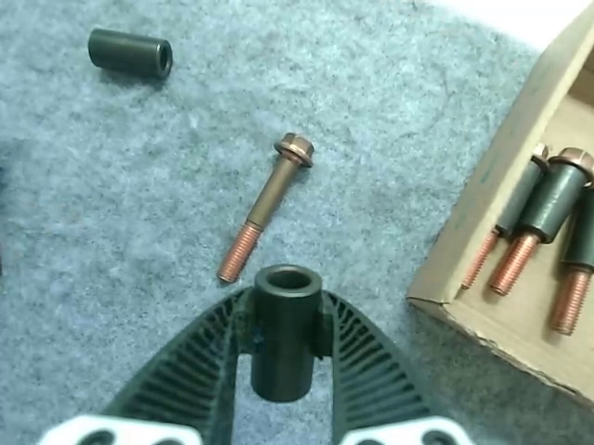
How far is the cardboard box at pixel 502,185 from me, looking through this camera, in centimeters? A rough figure will do.

About 15 cm

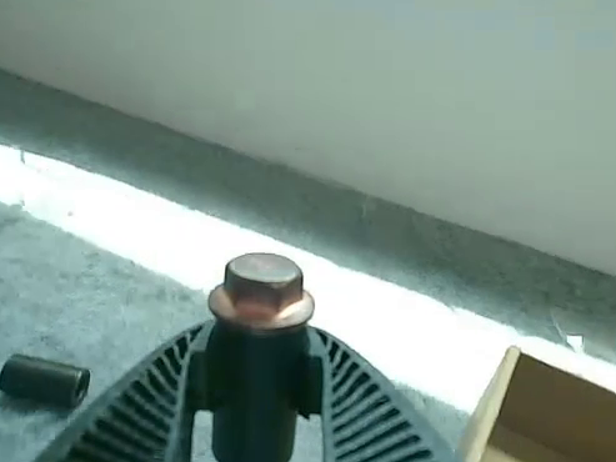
How far is the black cylindrical sleeve at pixel 253,415 from me, looking through this camera, in centimeters? A rough figure will do.

About 12 cm

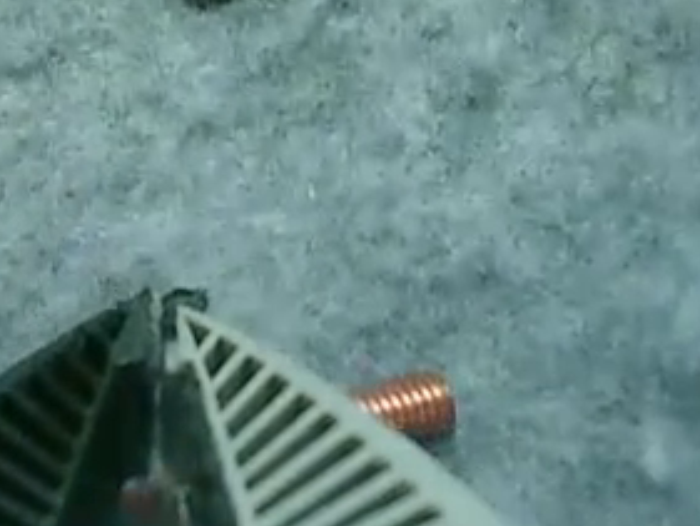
How far is the held bolt at pixel 412,405 from me, looking through this camera, in centimeters? A rough figure will do.

About 16 cm

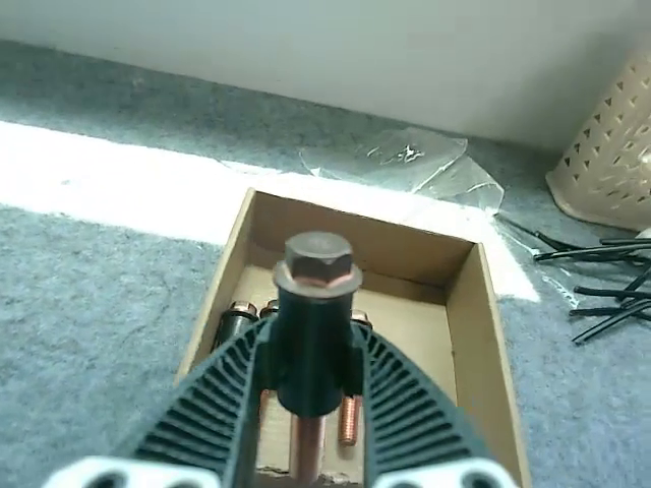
How far is the cardboard box at pixel 477,305 from me, looking through this camera, in centimeters? A rough figure will do.

About 27 cm

